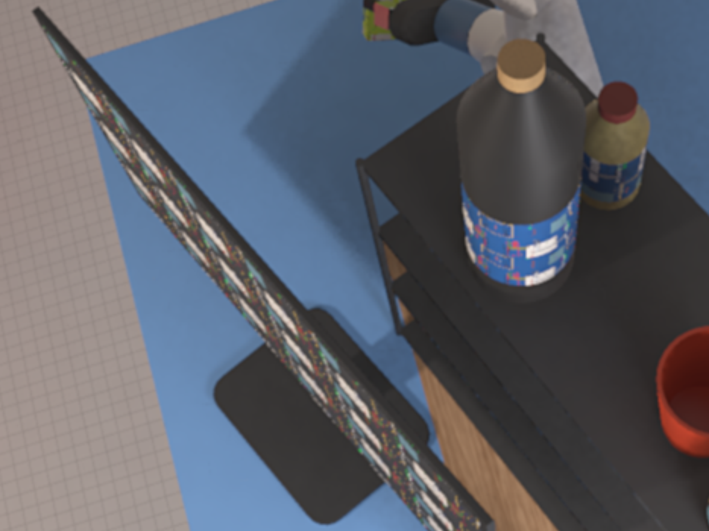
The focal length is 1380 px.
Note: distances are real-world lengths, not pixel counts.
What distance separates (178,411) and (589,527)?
1.674 ft

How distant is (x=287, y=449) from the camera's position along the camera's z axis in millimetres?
1553

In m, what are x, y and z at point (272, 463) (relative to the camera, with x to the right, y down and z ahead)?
(-0.092, 0.223, 1.548)

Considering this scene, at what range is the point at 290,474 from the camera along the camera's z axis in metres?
1.541

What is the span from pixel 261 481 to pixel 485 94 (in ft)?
2.491

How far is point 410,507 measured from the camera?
1.376m

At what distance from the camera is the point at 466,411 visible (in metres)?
1.547

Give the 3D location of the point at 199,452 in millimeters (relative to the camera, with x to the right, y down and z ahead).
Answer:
(-177, 215, 1573)

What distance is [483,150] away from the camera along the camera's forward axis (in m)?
0.924

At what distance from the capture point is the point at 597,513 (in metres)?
1.345

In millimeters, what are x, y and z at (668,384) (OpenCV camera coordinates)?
(240, 91, 1053)

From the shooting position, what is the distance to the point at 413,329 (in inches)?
62.68

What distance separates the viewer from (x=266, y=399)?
1.579 m

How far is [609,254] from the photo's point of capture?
3.761ft

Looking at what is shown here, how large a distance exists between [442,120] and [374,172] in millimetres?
77
